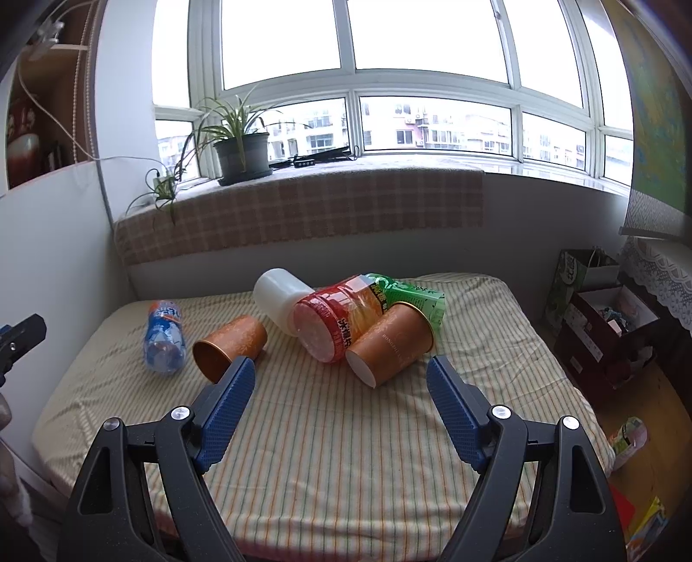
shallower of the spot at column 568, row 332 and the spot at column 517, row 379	spot at column 517, row 379
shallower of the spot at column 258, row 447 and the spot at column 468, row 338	spot at column 258, row 447
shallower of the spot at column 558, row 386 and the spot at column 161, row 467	spot at column 161, row 467
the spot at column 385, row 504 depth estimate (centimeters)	16.0
